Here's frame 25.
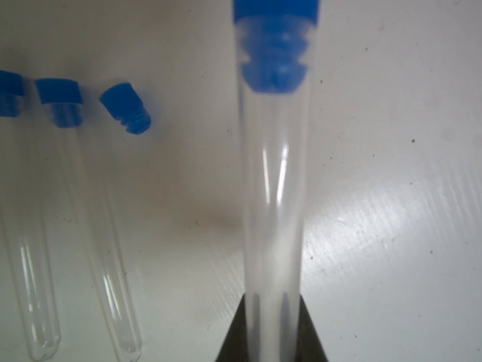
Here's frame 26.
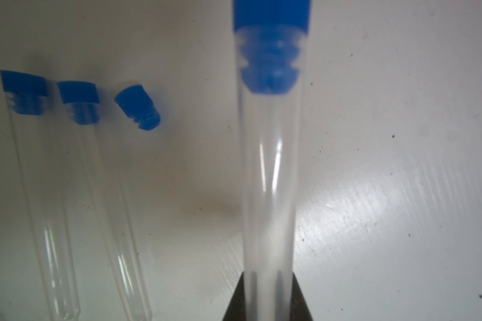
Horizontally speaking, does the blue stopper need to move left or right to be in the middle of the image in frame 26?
right

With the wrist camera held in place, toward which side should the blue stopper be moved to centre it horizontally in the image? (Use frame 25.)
right

